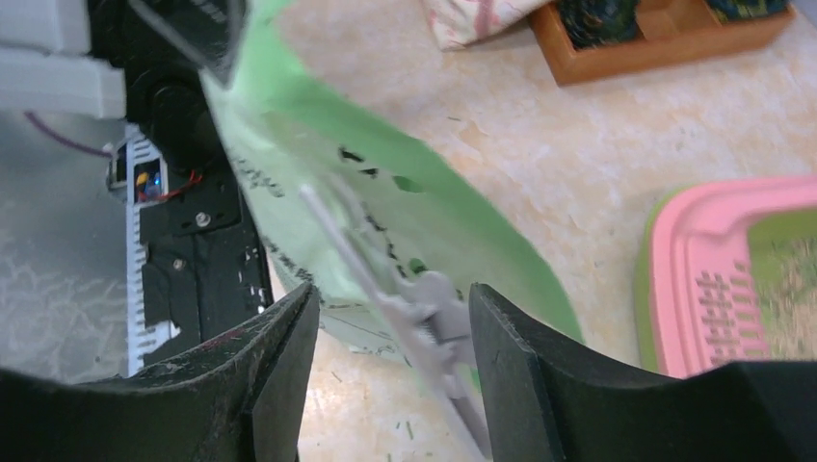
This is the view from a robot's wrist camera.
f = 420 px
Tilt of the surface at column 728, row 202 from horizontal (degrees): 31
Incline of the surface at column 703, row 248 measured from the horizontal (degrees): 15
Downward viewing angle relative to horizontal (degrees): 66
